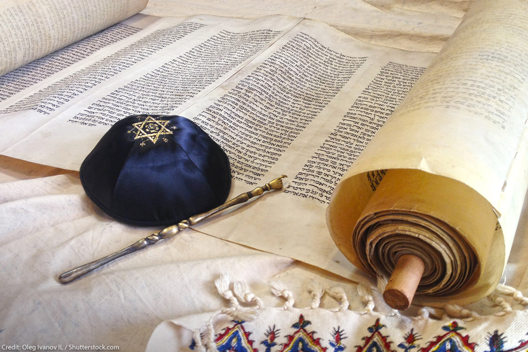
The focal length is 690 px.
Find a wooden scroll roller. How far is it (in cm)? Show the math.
Position in the image: (404, 281)
Opposite edges: (393, 308), (415, 255)
Size in pixels = √((415 - 393)² + (308 - 255)²) = 57 px
Real size ≈ 5.0 cm
Depth = focal length × real size / size in pixels = 690 × 5.0 / 57 = 60.5 cm
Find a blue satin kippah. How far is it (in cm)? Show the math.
Position in the image: (156, 170)
Opposite edges: (80, 171), (229, 170)
Size in pixels = √((229 - 80)² + (171 - 170)²) = 149 px
Real size ≈ 16.6 cm
Depth = focal length × real size / size in pixels = 690 × 16.6 / 149 = 76.9 cm
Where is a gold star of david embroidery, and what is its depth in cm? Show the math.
Position in the image: (151, 129)
Opposite edges: (132, 130), (171, 131)
Size in pixels = √((171 - 132)² + (131 - 130)²) = 39 px
Real size ≈ 4.4 cm
Depth = focal length × real size / size in pixels = 690 × 4.4 / 39 = 77.8 cm
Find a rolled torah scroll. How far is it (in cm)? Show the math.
Position in the image: (420, 232)
Opposite edges: (333, 199), (503, 264)
Size in pixels = √((503 - 333)² + (264 - 199)²) = 182 px
Real size ≈ 16.6 cm
Depth = focal length × real size / size in pixels = 690 × 16.6 / 182 = 62.9 cm
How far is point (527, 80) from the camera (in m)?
0.71
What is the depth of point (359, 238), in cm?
64.8
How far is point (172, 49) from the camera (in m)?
1.16
